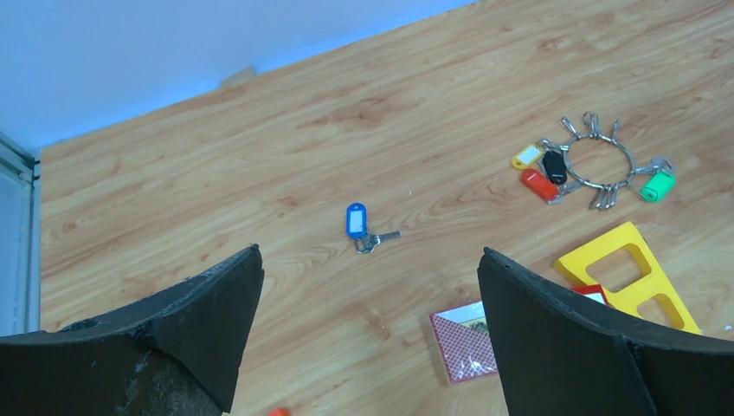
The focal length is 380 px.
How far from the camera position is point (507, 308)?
11.8 centimetres

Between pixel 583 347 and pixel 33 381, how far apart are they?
9.3cm

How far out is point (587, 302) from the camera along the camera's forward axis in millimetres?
94

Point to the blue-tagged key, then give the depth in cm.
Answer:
(359, 227), 42.1 cm

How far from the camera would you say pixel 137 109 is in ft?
1.810

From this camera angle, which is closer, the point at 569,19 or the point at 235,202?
the point at 235,202

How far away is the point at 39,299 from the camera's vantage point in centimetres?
41.3

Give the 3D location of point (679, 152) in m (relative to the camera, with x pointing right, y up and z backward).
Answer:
(0.377, 0.073, -0.456)

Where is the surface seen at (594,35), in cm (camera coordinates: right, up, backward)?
(34.2, 27.2, -57.4)

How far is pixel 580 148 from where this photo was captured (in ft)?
1.533

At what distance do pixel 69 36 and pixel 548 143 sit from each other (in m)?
0.602

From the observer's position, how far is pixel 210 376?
0.332ft

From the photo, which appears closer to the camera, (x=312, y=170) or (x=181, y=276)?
(x=181, y=276)

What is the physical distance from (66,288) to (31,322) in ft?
0.186

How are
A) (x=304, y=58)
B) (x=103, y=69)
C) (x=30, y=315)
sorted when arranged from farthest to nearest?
1. (x=304, y=58)
2. (x=103, y=69)
3. (x=30, y=315)

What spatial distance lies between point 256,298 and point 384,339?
0.247m

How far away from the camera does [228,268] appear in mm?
114

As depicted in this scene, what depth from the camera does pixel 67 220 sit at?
1.503 feet
